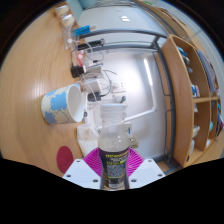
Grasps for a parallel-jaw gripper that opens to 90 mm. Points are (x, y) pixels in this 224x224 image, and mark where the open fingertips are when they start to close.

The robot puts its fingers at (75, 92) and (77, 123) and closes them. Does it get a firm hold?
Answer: No

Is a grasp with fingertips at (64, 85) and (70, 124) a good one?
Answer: Yes

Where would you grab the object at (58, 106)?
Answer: [[63, 85], [69, 124]]

